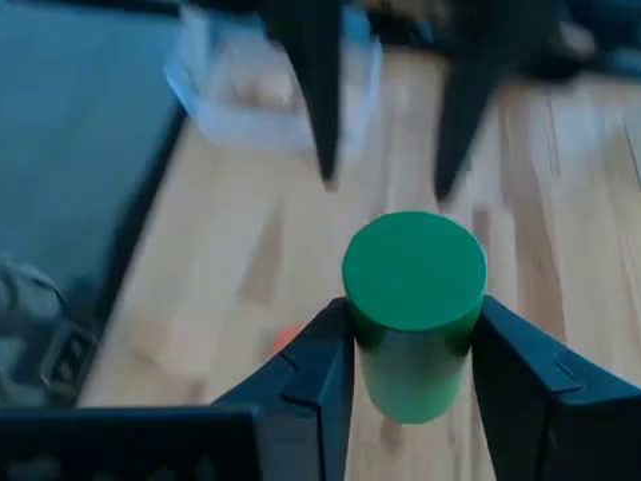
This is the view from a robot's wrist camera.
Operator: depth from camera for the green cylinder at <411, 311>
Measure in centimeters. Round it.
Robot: 8
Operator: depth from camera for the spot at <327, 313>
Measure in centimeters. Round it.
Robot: 10
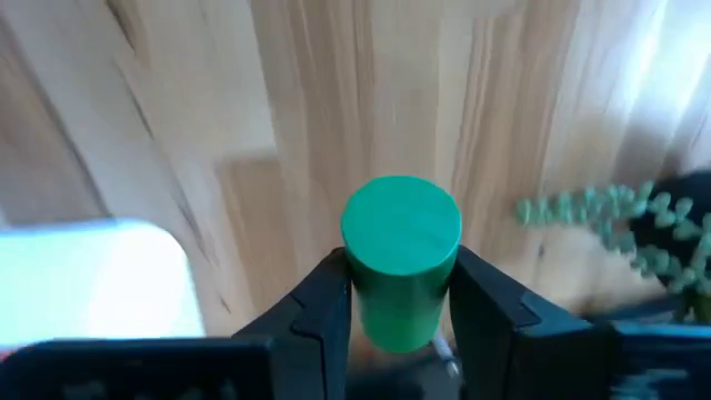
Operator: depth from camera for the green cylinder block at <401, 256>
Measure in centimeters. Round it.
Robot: 8
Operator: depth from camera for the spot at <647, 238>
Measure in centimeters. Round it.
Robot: 25
